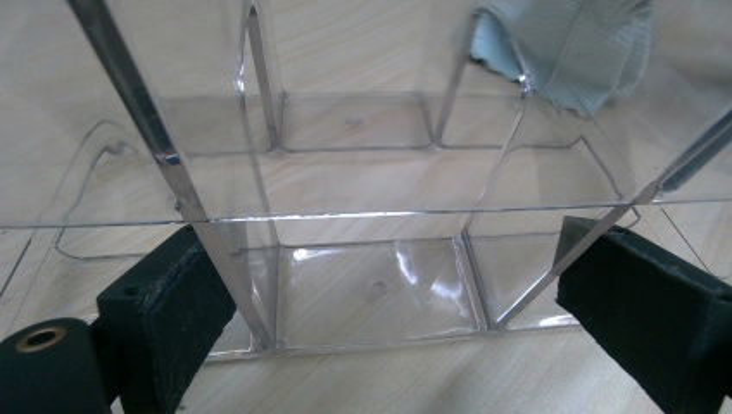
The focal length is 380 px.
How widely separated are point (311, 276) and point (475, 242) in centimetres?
7.2

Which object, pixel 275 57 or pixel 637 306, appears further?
pixel 275 57

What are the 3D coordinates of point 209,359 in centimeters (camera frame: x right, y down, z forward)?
(-5.4, 5.2, 12.8)

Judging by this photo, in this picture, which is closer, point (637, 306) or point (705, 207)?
point (637, 306)

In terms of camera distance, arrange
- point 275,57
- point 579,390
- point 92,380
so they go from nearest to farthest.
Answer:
1. point 92,380
2. point 579,390
3. point 275,57

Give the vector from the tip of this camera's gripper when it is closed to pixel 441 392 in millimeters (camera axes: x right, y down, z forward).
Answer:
(16, 55, 13)

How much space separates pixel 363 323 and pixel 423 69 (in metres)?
0.176

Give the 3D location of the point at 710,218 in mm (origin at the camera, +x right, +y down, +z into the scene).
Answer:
(168, 5, 181)

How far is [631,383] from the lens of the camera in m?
0.132

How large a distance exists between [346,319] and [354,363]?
0.016 m

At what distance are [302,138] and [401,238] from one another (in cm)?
7.9

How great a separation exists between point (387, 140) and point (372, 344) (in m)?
0.109

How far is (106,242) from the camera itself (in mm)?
155

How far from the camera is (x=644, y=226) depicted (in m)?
0.176

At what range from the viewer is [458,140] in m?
0.206

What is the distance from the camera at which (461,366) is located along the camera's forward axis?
0.132 metres

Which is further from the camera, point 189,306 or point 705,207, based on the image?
point 705,207

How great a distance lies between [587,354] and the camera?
0.138 meters

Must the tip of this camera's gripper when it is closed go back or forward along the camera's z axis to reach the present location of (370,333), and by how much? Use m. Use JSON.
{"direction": "forward", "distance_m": 0.024}

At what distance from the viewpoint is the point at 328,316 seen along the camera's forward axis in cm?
14.1

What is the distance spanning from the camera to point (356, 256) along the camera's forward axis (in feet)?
0.518

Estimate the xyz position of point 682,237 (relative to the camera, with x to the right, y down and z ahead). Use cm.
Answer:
(14.8, 1.4, 17.4)

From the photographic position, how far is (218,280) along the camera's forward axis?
0.083 m

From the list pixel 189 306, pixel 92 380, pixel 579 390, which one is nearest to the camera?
pixel 92 380

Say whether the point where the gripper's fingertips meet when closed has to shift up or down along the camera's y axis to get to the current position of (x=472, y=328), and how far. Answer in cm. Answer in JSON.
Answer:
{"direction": "down", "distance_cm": 3.8}

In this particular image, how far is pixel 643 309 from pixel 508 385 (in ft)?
0.248

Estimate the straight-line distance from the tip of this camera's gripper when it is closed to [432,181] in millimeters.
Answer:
79
